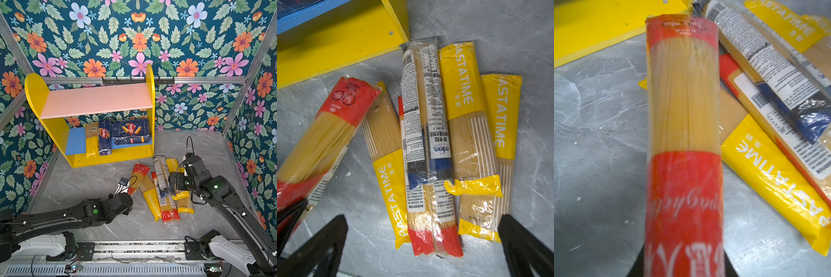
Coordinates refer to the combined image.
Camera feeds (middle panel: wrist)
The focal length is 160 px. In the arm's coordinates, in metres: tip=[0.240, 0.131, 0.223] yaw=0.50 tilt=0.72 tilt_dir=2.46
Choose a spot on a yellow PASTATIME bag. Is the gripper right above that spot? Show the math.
Yellow PASTATIME bag: at (389, 182)
Spot straight below the gripper: (453, 186)
Error right in the image ≈ -0.124 m
Error up in the image ≈ 0.002 m
Image right, in the arm's axes = (cos(yaw), sin(yaw)) = (cos(0.50), sin(0.50)) = (0.878, 0.479)
Image up, in the arm's axes = (-sin(yaw), cos(yaw)) = (-0.479, 0.878)
Move = error right · image right + error up · image up = -0.124 · (0.878, 0.479) + 0.002 · (-0.479, 0.878) = (-0.110, -0.058) m
Goal = tip + move = (0.240, 0.131) + (-0.110, -0.058) = (0.130, 0.073) m
Distance to move = √((-0.110)² + (-0.058)²) = 0.124 m
Lined up (within 0.02 m)? 0.124 ≥ 0.02, so no
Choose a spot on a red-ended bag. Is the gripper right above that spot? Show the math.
Red-ended bag: at (434, 239)
Spot straight below the gripper: (453, 186)
Error right in the image ≈ -0.035 m
Error up in the image ≈ -0.081 m
Image right, in the arm's axes = (cos(yaw), sin(yaw)) = (cos(0.50), sin(0.50)) = (0.878, 0.479)
Image up, in the arm's axes = (-sin(yaw), cos(yaw)) = (-0.479, 0.878)
Move = error right · image right + error up · image up = -0.035 · (0.878, 0.479) + (-0.081) · (-0.479, 0.878) = (0.008, -0.088) m
Goal = tip + move = (0.240, 0.131) + (0.008, -0.088) = (0.248, 0.043) m
Distance to move = √(0.008² + (-0.088)²) = 0.088 m
Lined up (within 0.02 m)? 0.088 ≥ 0.02, so no
